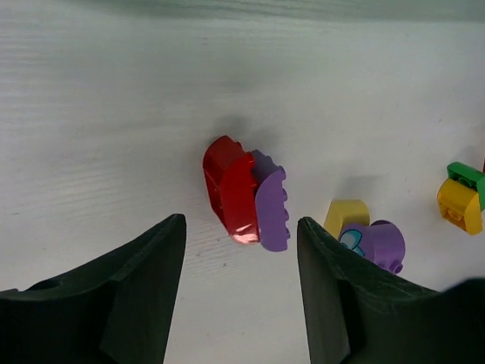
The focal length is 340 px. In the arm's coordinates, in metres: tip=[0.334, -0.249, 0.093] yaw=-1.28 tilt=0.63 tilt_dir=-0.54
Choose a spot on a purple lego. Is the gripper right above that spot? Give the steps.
Purple lego: pixel (272, 200)
Spot straight below the gripper: (188, 164)
Error right in the image ≈ 0.040 m
Error up in the image ≈ -0.019 m
Image right, in the arm's axes = (cos(yaw), sin(yaw)) = (cos(-1.28), sin(-1.28)) = (0.287, -0.958)
Image up, in the arm's axes = (-sin(yaw), cos(yaw)) = (0.958, 0.287)
Move = error right × image right + error up × image up = 0.040 × (0.287, -0.958) + (-0.019) × (0.958, 0.287) = (-0.007, -0.044) m
New position = tip + move = (0.334, -0.249) + (-0.007, -0.044) = (0.327, -0.293) m
Distance to move = √((-0.007)² + (-0.044)²) = 0.045 m
Lined up (within 0.02 m)? 0.045 ≥ 0.02, so no
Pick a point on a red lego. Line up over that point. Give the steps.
Red lego: pixel (227, 185)
Spot straight below the gripper: (188, 164)
Error right in the image ≈ 0.011 m
Error up in the image ≈ -0.003 m
Image right, in the arm's axes = (cos(yaw), sin(yaw)) = (cos(-1.28), sin(-1.28)) = (0.287, -0.958)
Image up, in the arm's axes = (-sin(yaw), cos(yaw)) = (0.958, 0.287)
Move = error right × image right + error up × image up = 0.011 × (0.287, -0.958) + (-0.003) × (0.958, 0.287) = (0.000, -0.011) m
New position = tip + move = (0.334, -0.249) + (0.000, -0.011) = (0.334, -0.260) m
Distance to move = √(0.000² + (-0.011)²) = 0.011 m
Already lined up (within 0.02 m)? 0.011 < 0.02, so yes
